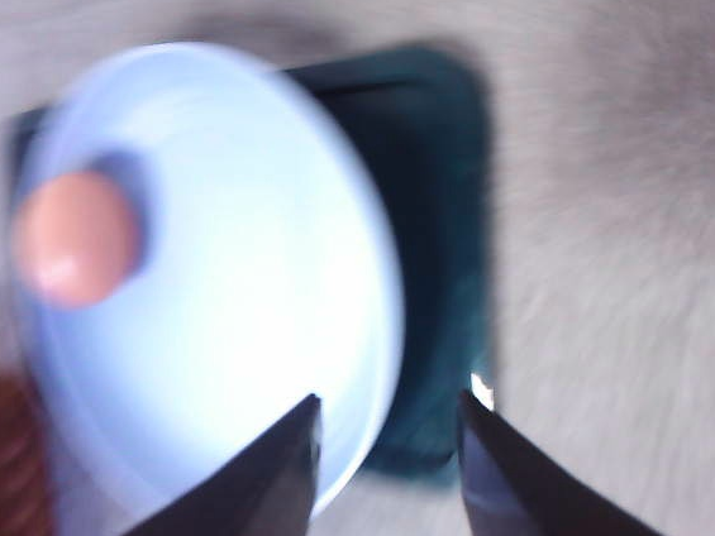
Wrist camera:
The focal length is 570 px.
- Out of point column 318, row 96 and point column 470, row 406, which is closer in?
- Point column 470, row 406, I think.
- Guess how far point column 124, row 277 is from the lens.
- It's about 267 millimetres away.
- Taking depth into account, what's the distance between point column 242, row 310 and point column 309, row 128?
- Around 93 millimetres, point to point.
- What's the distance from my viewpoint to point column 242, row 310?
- 255 millimetres, roughly.
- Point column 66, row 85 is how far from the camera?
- That's 307 millimetres.
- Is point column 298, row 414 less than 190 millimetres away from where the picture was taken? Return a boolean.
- True
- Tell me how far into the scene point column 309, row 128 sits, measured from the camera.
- I'd say 199 millimetres.
